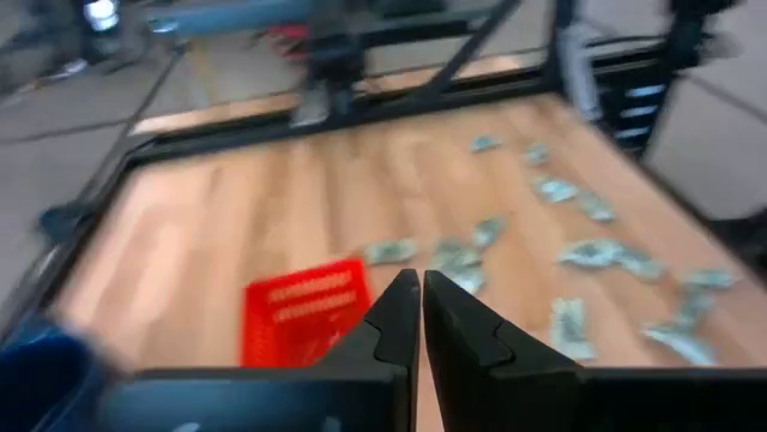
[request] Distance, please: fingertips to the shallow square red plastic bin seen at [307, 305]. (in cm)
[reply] 26.1 centimeters.
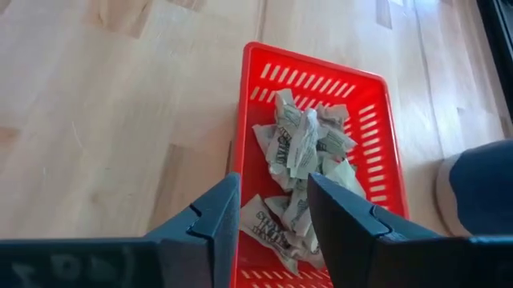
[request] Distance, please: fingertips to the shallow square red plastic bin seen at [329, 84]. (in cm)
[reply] 11.8 centimeters.
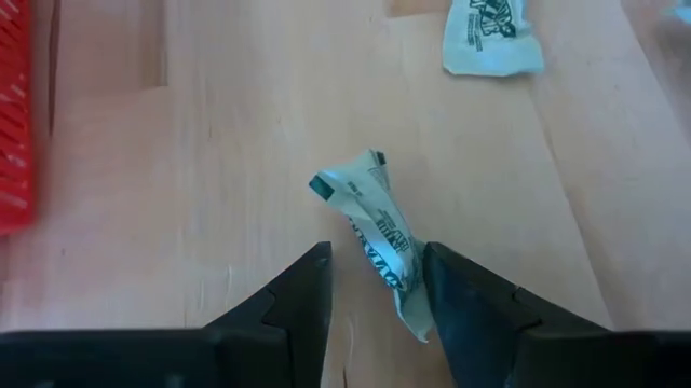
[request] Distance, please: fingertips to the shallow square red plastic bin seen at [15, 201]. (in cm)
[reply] 11.7 centimeters.
